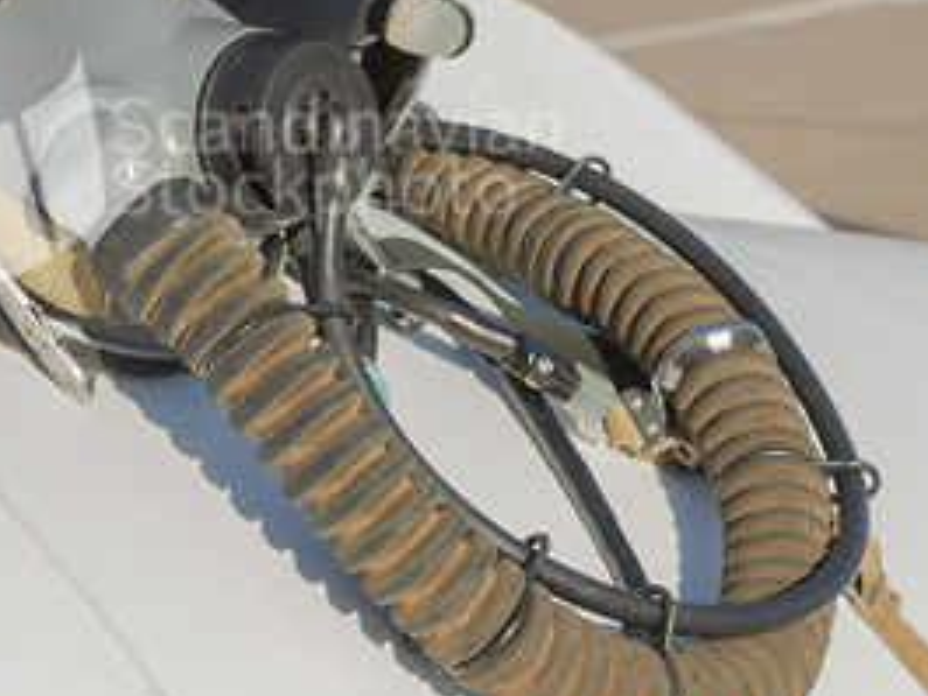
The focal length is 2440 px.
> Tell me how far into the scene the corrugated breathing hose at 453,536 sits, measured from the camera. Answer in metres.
0.583 m from the camera.
